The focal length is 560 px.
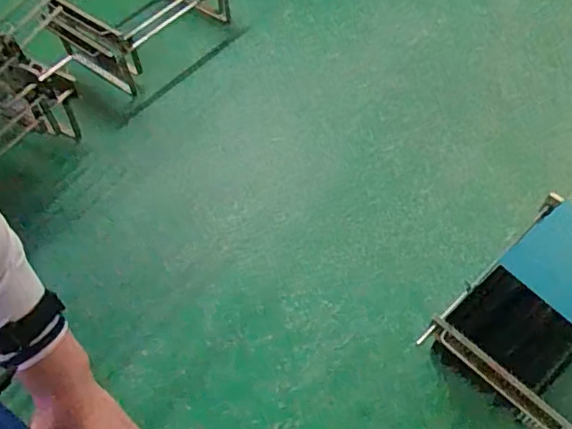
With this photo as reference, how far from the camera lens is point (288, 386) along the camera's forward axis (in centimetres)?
153.1

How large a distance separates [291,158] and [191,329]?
730mm

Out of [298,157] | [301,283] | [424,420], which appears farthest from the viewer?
[298,157]

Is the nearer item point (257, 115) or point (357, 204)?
point (357, 204)

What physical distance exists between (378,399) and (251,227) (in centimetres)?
68.5

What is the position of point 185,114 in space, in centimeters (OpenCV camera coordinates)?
(-36.4, -36.2, 207.5)

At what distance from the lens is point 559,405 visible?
1312mm

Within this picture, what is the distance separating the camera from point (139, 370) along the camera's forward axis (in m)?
1.556

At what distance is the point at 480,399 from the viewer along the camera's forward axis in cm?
147.5

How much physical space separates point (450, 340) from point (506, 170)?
2.537 feet

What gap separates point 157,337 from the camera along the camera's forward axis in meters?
1.623

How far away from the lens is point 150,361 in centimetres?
157.5

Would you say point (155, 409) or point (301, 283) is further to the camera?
point (301, 283)

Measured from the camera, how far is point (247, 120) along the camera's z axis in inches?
83.95

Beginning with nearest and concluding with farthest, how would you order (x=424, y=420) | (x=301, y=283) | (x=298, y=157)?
(x=424, y=420) < (x=301, y=283) < (x=298, y=157)

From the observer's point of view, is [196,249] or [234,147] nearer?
[196,249]

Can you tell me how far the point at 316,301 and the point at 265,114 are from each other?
0.794 metres

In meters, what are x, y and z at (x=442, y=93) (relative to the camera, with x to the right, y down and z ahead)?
(0.597, -0.459, 2.158)

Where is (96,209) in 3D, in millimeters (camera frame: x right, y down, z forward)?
(-635, -17, 1913)

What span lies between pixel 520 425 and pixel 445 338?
32.4 cm

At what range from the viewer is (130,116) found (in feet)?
6.719

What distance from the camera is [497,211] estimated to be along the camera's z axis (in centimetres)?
183.1

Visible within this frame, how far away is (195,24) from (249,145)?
55.9cm
